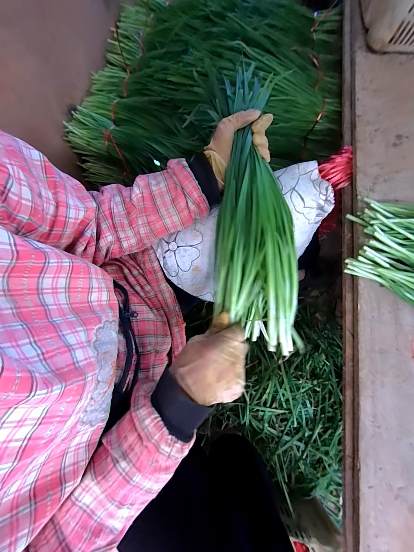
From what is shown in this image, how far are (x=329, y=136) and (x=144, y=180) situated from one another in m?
0.546

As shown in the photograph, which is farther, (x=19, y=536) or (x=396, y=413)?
(x=396, y=413)

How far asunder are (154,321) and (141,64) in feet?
2.492

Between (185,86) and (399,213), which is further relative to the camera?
(185,86)

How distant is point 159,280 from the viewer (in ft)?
1.164

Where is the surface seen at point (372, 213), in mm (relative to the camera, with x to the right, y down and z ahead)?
(275, -104, 361)

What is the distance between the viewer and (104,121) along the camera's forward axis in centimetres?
55.5

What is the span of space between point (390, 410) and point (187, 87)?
739 mm

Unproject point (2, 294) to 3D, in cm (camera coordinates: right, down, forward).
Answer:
(-15.4, 1.4, 16.3)

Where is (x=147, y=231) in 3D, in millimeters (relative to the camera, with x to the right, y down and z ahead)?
(-89, -67, 326)

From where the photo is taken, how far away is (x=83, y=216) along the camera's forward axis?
0.271 metres

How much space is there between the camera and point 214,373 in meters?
0.237

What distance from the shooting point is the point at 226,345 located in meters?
0.244

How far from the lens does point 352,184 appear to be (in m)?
0.415

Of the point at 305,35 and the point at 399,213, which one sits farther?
the point at 305,35

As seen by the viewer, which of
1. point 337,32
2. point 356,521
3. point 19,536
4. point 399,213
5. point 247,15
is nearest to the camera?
point 19,536

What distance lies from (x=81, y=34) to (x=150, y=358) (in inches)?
36.45

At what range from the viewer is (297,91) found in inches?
20.12

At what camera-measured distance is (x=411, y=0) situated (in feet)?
1.304

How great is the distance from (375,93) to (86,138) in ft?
2.192

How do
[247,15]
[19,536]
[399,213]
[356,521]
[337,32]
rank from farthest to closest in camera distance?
[337,32], [247,15], [399,213], [356,521], [19,536]

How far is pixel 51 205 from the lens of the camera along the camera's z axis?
22.9 cm

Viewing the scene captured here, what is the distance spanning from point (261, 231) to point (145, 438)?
26.2cm
